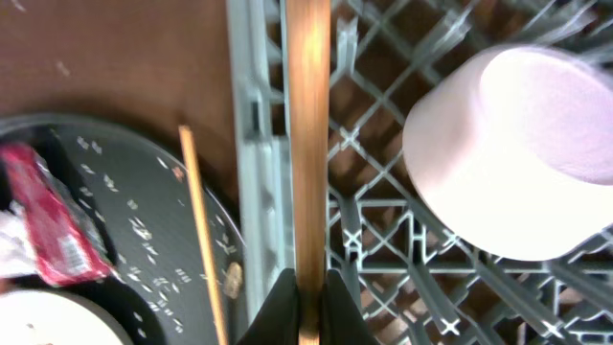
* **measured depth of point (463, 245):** 23.7 centimeters
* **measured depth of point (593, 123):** 14.0 centimeters
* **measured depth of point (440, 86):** 17.7 centimeters
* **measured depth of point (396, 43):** 22.7 centimeters
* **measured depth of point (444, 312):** 18.5 centimeters
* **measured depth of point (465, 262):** 24.5 centimeters
